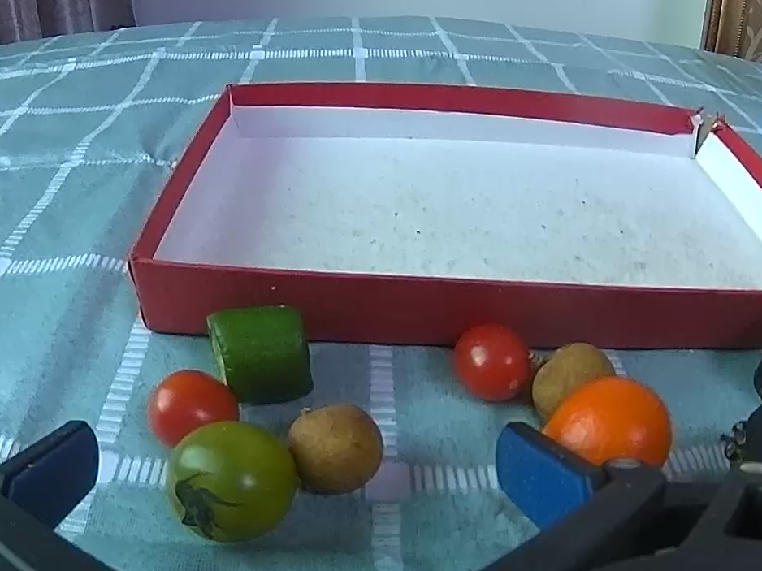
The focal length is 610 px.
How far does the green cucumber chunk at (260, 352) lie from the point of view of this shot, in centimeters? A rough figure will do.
Estimated at 18 centimeters.
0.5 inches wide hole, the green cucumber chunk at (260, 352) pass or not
No
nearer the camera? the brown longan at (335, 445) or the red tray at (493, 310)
the brown longan
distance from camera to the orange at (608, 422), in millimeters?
It's 136 millimeters away.
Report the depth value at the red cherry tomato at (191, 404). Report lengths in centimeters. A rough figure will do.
Looks like 17 centimeters.
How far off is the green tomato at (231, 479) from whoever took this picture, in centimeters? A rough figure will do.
About 14 centimeters from the camera.
